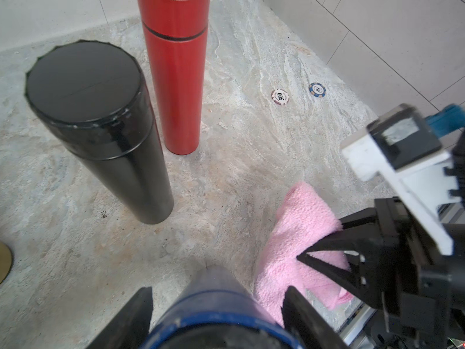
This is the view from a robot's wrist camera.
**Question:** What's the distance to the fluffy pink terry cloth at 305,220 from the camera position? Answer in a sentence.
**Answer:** The range from the camera to the fluffy pink terry cloth at 305,220 is 18.8 cm.

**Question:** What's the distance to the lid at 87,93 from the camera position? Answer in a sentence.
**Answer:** The range from the camera to the lid at 87,93 is 10.7 cm.

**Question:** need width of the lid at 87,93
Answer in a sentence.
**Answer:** A grasp on the lid at 87,93 requires a jaw opening of about 5.7 cm.

